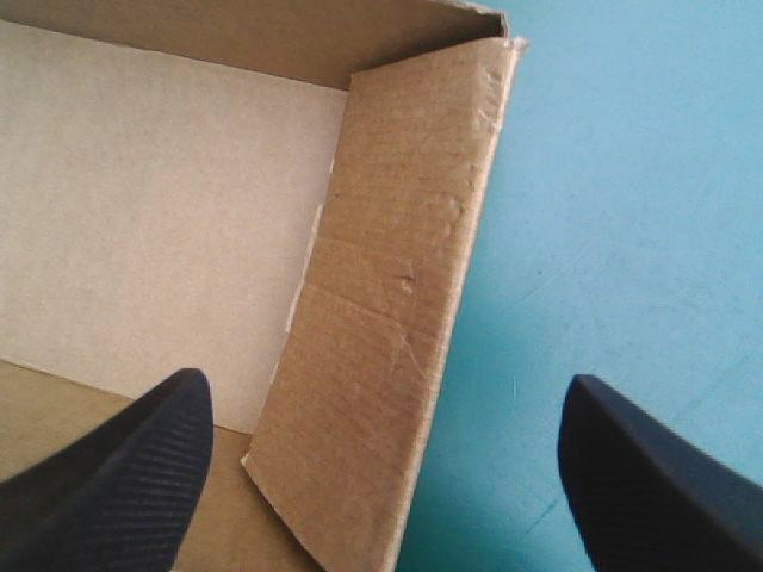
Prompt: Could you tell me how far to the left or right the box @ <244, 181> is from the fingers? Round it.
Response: left 7 cm

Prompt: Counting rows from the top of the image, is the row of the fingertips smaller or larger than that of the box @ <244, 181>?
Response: larger

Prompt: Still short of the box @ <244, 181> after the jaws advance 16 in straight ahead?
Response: no

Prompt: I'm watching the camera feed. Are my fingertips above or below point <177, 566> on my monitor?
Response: above

